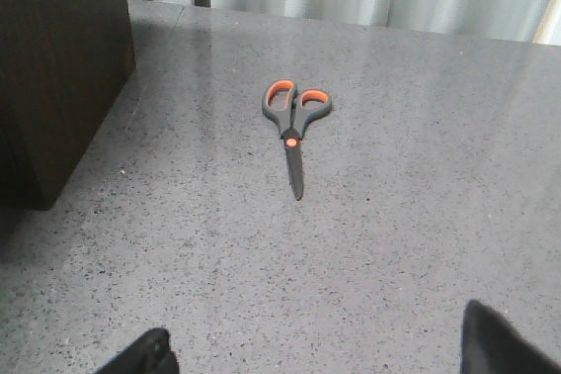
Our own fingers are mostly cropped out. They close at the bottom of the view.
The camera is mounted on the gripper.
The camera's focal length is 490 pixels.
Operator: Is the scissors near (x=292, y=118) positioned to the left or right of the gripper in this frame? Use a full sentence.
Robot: Compared with the jaws, the scissors near (x=292, y=118) is off to the left.
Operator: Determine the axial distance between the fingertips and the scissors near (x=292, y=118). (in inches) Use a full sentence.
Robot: Along the gripper's pointing direction, the scissors near (x=292, y=118) lies ahead of the fingertips by 17.5in.
